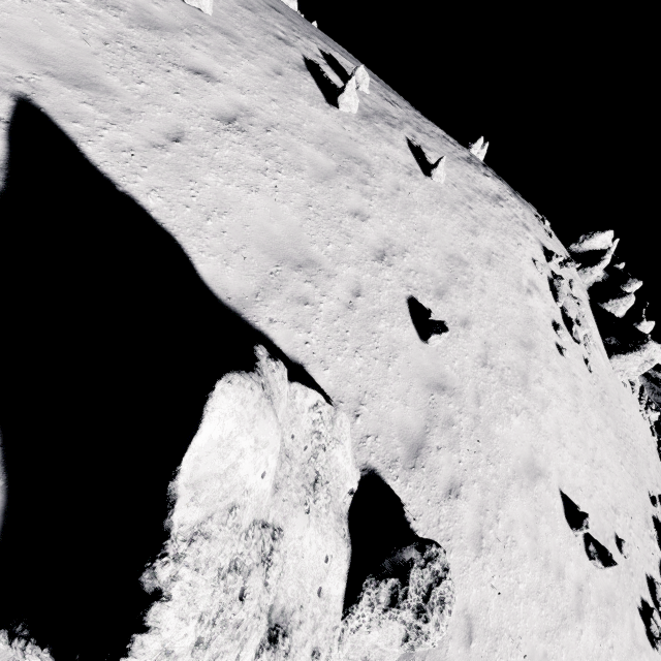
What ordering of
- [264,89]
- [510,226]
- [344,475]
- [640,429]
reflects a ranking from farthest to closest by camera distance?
[640,429]
[510,226]
[264,89]
[344,475]

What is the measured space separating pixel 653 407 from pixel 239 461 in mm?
61441

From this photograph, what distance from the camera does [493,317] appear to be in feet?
33.3

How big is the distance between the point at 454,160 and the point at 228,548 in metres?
15.9

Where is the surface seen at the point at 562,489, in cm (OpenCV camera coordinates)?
(647, 443, 923)

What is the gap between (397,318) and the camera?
7.17 meters

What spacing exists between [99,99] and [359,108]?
7567mm

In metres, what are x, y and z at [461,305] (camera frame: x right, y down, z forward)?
(3.61, -0.70, 9.14)

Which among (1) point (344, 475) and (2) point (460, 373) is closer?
(1) point (344, 475)

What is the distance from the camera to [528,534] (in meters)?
7.36

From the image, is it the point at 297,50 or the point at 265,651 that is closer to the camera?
the point at 265,651

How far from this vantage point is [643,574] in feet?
36.2

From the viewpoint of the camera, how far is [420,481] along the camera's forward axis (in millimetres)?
5930

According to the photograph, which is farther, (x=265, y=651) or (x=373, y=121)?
(x=373, y=121)

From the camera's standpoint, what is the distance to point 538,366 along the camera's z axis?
36.7 feet

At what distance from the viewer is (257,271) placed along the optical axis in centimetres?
546

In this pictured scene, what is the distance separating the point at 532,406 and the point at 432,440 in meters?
5.15

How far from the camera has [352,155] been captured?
339 inches

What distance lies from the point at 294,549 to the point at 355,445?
83.9 inches

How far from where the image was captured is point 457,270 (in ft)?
31.8

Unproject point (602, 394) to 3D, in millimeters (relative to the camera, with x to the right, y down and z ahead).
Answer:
(12956, 3024, 15734)

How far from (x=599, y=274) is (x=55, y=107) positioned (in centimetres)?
2791

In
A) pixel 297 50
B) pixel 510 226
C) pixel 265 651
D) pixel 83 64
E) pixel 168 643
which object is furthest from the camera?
pixel 510 226
